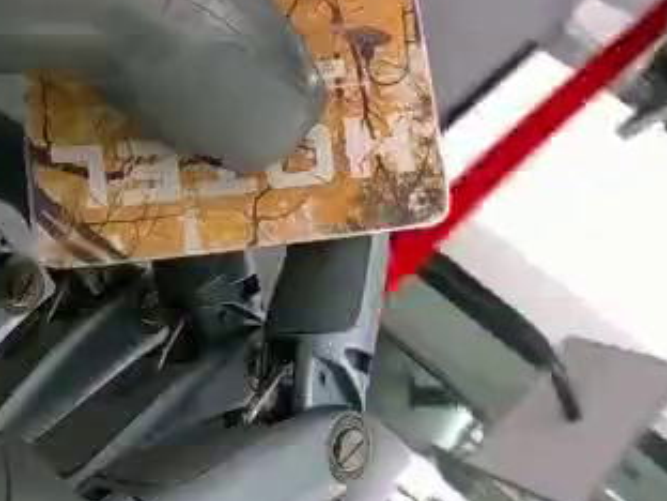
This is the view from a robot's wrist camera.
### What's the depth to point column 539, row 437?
1.399 meters

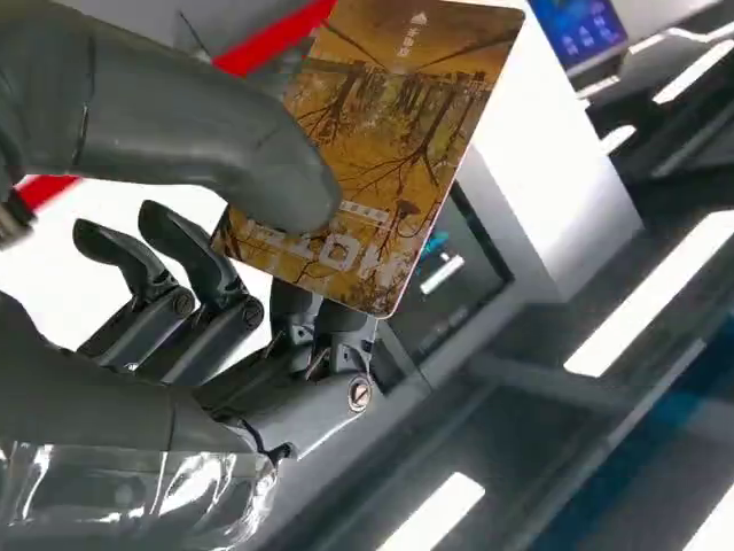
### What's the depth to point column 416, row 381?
3.211 meters

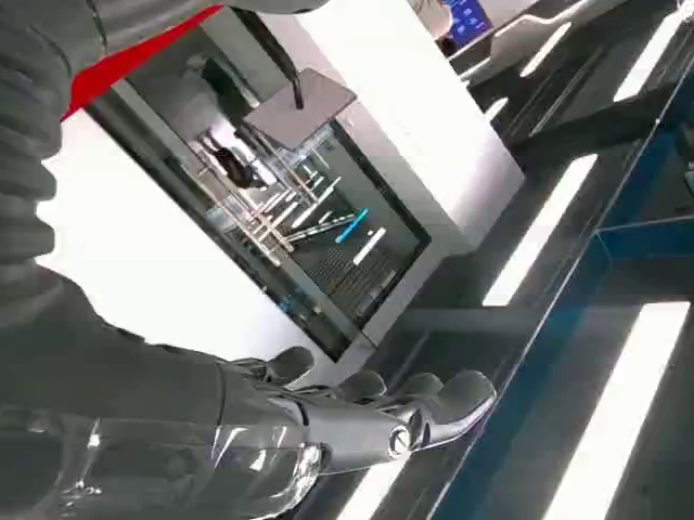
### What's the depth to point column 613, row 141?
3.170 meters

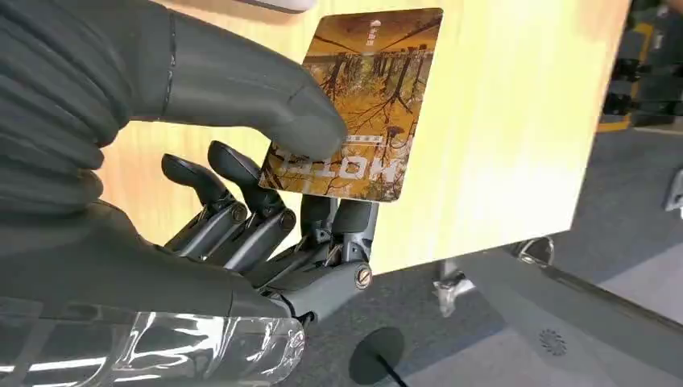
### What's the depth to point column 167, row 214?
0.244 meters

